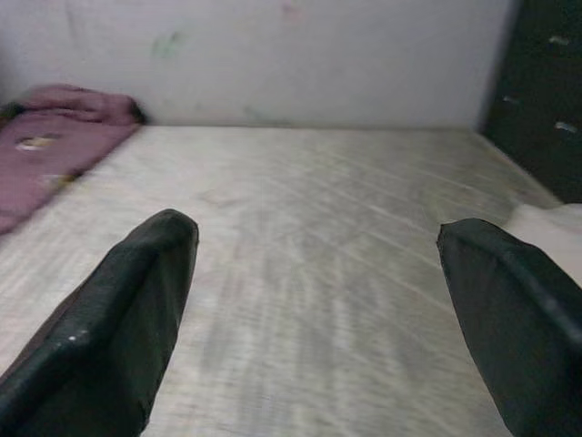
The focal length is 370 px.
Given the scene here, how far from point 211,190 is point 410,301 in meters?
0.553

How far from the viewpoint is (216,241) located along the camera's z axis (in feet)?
2.487

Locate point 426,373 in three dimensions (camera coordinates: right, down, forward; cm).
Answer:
(18.7, 21.8, 50.8)

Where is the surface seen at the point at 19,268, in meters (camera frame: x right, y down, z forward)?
(-0.509, 0.099, 0.695)

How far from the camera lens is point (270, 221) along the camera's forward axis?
82.0 cm

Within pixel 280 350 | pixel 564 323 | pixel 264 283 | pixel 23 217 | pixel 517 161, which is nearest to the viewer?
pixel 564 323

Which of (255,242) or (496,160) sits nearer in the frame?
(255,242)

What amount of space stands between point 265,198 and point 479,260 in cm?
82.9

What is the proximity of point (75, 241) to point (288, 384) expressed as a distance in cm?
54.6

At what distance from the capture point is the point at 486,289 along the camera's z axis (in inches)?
3.16

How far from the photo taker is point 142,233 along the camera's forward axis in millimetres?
80

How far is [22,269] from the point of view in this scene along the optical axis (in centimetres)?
69.3

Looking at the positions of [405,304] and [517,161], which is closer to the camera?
[405,304]

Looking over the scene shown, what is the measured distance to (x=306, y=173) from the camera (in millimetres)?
1021

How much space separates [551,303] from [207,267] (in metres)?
0.665

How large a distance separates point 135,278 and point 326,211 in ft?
2.622

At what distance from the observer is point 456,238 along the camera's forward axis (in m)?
0.095

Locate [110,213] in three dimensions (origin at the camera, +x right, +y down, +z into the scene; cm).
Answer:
(-41.6, -0.4, 85.3)

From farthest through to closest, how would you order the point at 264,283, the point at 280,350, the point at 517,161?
the point at 517,161 → the point at 264,283 → the point at 280,350

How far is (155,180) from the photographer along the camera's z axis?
0.985m

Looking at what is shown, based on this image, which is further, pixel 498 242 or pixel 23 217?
pixel 23 217

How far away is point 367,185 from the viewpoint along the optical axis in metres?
0.965

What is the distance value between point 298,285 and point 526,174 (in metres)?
0.765
